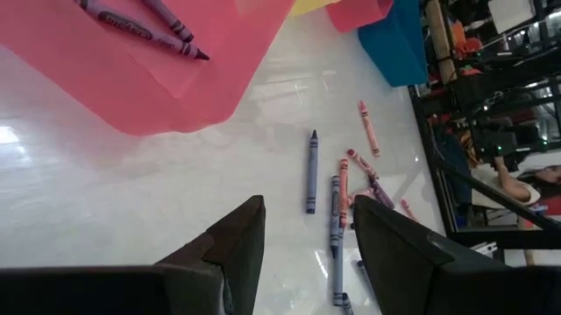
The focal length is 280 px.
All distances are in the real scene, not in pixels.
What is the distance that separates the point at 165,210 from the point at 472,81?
73.7cm

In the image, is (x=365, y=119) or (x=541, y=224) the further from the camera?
(x=541, y=224)

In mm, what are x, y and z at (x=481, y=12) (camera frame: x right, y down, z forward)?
(2231, -1659, 3152)

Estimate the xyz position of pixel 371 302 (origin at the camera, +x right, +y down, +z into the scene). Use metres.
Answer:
(0.113, 0.182, 0.360)

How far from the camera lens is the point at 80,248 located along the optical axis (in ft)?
0.438

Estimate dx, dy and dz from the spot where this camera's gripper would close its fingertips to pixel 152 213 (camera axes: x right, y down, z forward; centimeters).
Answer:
(-8.6, 1.2, 5.5)

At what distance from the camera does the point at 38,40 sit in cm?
11.2

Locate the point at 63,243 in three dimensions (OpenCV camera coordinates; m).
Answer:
(-0.101, 0.038, 0.129)

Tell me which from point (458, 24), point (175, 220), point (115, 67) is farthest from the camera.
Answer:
point (458, 24)

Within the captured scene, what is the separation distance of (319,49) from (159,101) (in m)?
0.311

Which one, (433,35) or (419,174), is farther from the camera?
(433,35)

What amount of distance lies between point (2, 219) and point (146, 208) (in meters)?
0.060

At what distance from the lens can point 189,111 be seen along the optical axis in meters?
0.117

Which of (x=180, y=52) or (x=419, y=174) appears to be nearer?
(x=180, y=52)

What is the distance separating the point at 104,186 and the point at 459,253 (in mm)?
157

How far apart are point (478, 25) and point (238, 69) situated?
159.12 inches

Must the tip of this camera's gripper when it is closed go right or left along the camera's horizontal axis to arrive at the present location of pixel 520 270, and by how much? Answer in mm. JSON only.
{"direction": "right", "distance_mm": 23}

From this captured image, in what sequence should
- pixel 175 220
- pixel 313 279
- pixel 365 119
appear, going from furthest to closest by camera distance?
pixel 365 119 > pixel 313 279 > pixel 175 220

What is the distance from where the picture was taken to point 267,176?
253 millimetres

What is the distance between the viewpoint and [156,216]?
166mm

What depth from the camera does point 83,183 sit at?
0.139m

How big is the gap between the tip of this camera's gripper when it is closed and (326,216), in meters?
0.217

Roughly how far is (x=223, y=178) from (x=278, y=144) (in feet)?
0.257

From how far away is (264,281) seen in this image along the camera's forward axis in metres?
0.225

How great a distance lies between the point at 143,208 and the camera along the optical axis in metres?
0.161

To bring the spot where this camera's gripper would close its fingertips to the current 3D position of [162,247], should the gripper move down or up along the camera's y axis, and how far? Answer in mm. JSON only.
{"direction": "down", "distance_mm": 32}

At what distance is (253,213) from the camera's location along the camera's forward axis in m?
0.087
